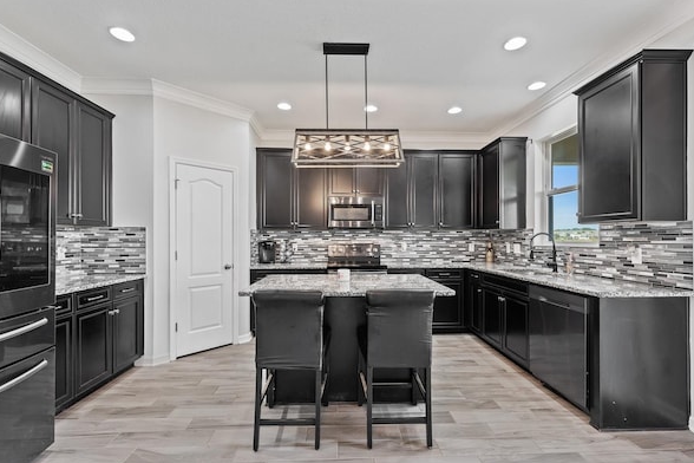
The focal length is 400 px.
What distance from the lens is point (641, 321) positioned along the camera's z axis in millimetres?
2628

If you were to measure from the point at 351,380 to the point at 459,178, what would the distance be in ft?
11.8

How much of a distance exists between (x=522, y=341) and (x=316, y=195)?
3.15 m

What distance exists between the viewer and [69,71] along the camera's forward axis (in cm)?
375

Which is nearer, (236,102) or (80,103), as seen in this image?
(80,103)

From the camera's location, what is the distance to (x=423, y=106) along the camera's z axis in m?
4.71

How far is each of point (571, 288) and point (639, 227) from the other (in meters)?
0.79

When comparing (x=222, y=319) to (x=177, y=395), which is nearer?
(x=177, y=395)

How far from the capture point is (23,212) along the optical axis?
213 cm

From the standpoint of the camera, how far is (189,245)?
4296 mm

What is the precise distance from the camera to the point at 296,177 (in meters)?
5.54

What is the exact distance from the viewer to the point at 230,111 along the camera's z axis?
4.66m

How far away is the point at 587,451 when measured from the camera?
7.81ft

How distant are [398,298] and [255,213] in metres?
3.48

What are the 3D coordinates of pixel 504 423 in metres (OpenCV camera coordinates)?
(1.08, 1.32, 2.74)

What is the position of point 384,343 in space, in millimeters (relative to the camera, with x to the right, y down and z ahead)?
(228, 685, 2453)

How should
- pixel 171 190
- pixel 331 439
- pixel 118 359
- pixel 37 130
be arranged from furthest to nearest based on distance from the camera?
pixel 171 190
pixel 118 359
pixel 37 130
pixel 331 439

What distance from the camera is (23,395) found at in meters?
2.07

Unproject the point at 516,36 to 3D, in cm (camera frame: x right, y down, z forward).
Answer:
(128, -148, 307)

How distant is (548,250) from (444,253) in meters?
1.69

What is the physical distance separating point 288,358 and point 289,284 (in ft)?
2.52

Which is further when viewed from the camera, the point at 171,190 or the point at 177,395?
the point at 171,190

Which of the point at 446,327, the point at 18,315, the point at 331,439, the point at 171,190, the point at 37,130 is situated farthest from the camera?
the point at 446,327
